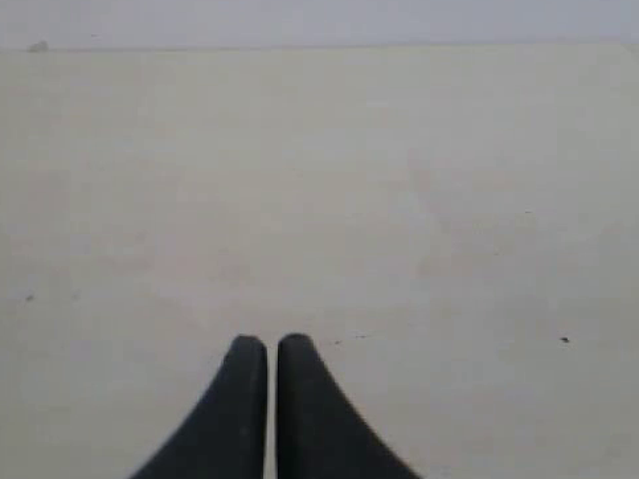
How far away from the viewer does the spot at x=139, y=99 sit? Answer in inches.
21.8 in

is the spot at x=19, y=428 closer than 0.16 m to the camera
no

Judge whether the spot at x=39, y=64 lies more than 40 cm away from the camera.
yes

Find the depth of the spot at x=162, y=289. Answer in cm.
36.6 cm

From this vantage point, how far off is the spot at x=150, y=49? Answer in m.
0.638 m

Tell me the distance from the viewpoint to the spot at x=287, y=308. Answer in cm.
35.8 cm

